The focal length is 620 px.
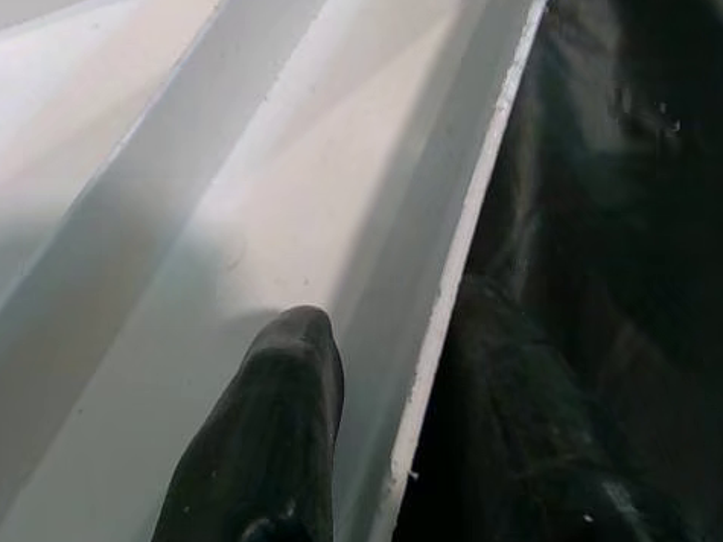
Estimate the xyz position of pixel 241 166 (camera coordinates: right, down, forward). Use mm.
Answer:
(-30, -26, 151)

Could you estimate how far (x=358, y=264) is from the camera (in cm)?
13.0

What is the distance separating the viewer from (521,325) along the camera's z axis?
0.08 m

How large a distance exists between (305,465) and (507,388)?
0.02m

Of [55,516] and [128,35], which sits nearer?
[55,516]

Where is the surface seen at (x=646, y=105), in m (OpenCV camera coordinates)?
(0.075, -0.044, 0.166)

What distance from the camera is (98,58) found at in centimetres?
20.7

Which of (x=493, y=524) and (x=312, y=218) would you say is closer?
(x=493, y=524)

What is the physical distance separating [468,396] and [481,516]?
0.043ft

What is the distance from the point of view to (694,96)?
0.17 metres

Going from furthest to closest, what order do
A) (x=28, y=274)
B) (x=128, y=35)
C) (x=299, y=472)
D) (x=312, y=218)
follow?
1. (x=128, y=35)
2. (x=312, y=218)
3. (x=28, y=274)
4. (x=299, y=472)

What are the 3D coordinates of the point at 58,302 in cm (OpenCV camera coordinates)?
(-5.4, 0.6, 10.7)

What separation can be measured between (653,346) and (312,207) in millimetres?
75

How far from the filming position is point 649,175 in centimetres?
15.0

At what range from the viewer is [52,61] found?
8.32 inches

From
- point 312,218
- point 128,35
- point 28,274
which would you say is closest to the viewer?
point 28,274

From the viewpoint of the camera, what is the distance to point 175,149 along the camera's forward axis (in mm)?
134

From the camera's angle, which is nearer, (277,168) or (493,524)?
(493,524)

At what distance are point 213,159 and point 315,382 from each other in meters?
0.09

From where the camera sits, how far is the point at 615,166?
0.15m

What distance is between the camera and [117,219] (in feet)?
0.39

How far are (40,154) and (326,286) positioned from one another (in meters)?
0.11

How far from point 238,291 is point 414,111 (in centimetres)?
6.6
